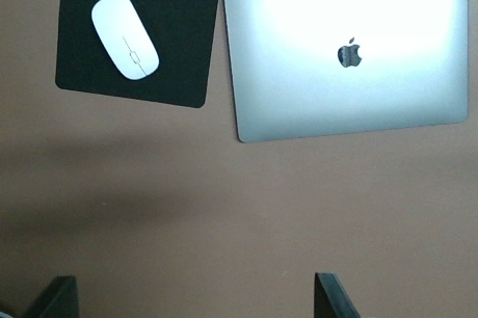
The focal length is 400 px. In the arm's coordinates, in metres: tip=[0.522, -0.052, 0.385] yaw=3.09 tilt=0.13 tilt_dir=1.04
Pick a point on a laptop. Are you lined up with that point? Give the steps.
Laptop: at (357, 48)
Spot straight below the gripper: (232, 120)
Error right in the picture ≈ 0.163 m
Error up in the picture ≈ 0.092 m
Picture right, in the arm's axes = (cos(yaw), sin(yaw)) = (cos(3.09), sin(3.09)) = (-0.999, 0.052)
Picture up, in the arm's axes = (-sin(yaw), cos(yaw)) = (-0.052, -0.999)
Move = error right * picture right + error up * picture up = 0.163 * (-0.999, 0.052) + 0.092 * (-0.052, -0.999) = (-0.168, -0.083) m
New position = tip + move = (0.522, -0.052) + (-0.168, -0.083) = (0.354, -0.135) m
Length of the move = sqrt((-0.168)^2 + (-0.083)^2) = 0.187 m
Lined up (within 0.02 m)? 0.187 >= 0.02, so no
